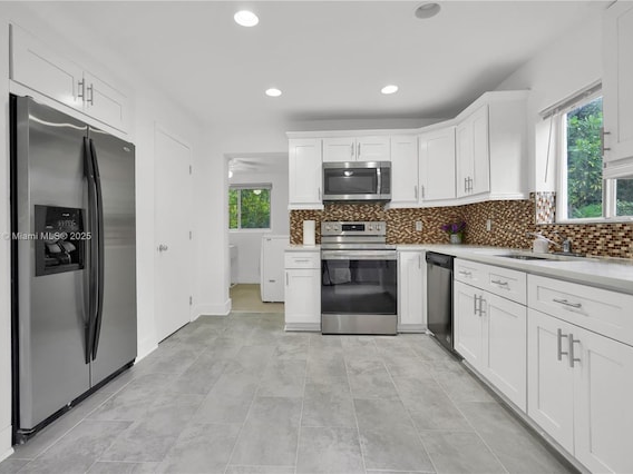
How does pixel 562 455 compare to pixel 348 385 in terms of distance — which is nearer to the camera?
pixel 562 455

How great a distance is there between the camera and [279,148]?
401cm

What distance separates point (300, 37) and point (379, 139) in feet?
5.46

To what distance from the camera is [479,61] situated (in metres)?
2.60

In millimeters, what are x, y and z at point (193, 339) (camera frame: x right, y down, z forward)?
(-1225, 1022, 3068)

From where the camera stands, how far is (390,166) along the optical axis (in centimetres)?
359

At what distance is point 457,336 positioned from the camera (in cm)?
260

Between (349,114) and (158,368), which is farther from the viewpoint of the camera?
(349,114)

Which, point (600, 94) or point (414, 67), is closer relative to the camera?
point (600, 94)

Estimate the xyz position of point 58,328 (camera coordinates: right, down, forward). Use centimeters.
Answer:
(-145, 51, 170)

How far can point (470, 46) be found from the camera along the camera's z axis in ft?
7.75

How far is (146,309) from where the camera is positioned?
8.99 ft

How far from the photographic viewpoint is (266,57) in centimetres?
243

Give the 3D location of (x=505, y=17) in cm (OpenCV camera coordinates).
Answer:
(120, -140, 205)

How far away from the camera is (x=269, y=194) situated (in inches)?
259

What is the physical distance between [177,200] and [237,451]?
2.58 meters

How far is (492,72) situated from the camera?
2802 mm

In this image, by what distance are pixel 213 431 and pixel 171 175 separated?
2.47 metres

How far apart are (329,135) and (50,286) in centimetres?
288

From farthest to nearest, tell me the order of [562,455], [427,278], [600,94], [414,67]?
[427,278] > [414,67] > [600,94] > [562,455]

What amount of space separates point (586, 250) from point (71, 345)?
3286mm

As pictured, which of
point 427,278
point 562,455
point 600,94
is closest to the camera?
point 562,455

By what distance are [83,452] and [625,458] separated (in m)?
2.26
